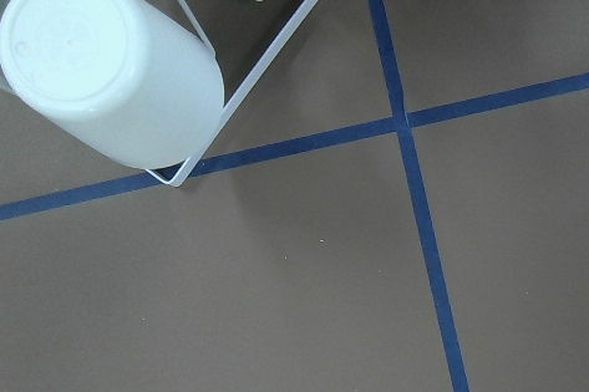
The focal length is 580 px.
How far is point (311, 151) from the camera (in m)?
0.38
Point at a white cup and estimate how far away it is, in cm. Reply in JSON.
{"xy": [95, 59], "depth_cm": 22.1}
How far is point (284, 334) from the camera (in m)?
0.38
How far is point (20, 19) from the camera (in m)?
0.22
